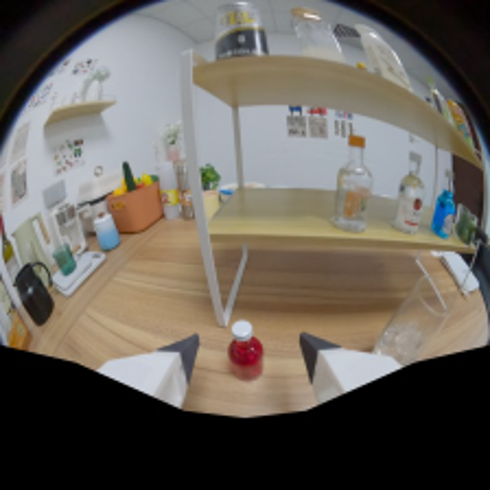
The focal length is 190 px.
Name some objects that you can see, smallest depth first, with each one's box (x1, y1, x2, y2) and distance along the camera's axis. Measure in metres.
1. clear glass bottle: [332, 136, 374, 232], 0.149 m
2. red bottle: [228, 319, 262, 381], 0.166 m
3. blue white bottle: [94, 212, 120, 252], 0.480 m
4. orange basket: [107, 182, 162, 234], 0.548 m
5. clear glass bottle: [177, 160, 195, 221], 0.580 m
6. green potted plant: [199, 164, 221, 190], 1.285 m

